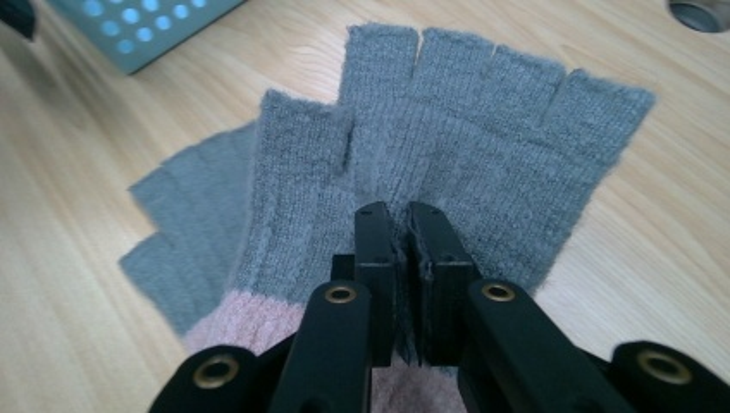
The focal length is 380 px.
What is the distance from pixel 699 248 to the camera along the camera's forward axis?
0.689 feet

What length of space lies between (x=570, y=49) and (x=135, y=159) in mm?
310

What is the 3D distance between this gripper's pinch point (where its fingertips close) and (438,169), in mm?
23

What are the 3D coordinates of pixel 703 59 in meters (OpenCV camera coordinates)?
(0.234, -0.101, 0.257)

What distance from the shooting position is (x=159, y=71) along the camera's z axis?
0.893 ft

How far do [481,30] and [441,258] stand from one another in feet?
0.835

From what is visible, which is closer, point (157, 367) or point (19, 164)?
point (157, 367)

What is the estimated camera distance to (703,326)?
19.5cm

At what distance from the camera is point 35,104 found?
0.873ft

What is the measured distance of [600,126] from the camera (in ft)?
0.339

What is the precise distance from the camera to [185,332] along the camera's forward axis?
0.661ft

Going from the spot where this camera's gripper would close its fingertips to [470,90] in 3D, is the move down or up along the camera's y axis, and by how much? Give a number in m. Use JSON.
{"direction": "up", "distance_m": 0.042}

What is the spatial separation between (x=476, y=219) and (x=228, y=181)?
0.561 ft

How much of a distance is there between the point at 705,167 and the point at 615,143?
187 millimetres

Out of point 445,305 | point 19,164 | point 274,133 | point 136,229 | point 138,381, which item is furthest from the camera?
point 19,164

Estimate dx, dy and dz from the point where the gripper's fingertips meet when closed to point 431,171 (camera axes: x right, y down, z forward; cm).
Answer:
(1.2, -1.7, 0.3)

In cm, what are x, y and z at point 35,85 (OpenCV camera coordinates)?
(-24.1, -8.9, 27.2)

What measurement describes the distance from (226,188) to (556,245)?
0.189 meters

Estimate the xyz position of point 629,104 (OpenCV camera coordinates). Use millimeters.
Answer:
(73, -28, 102)

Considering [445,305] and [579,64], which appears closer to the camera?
[445,305]

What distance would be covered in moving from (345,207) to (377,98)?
0.037m

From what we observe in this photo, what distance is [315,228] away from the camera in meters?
0.118

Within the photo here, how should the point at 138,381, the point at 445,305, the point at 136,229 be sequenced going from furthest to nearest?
1. the point at 136,229
2. the point at 138,381
3. the point at 445,305

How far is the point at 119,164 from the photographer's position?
0.245 meters

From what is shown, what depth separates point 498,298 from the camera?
6.7 cm

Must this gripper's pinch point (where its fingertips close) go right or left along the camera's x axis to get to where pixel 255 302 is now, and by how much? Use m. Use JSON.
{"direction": "left", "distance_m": 0.044}

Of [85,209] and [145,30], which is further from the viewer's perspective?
[145,30]
